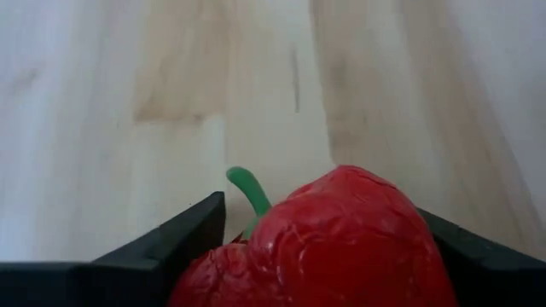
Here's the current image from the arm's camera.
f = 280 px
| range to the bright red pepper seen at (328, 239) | 6.2 cm |
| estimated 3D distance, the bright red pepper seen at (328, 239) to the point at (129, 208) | 9.2 cm |
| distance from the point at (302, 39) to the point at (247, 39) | 2.8 cm |
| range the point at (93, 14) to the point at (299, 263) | 17.3 cm |
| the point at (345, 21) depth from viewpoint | 14.2 cm |
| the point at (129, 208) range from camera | 11.7 cm |
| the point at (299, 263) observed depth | 6.0 cm |
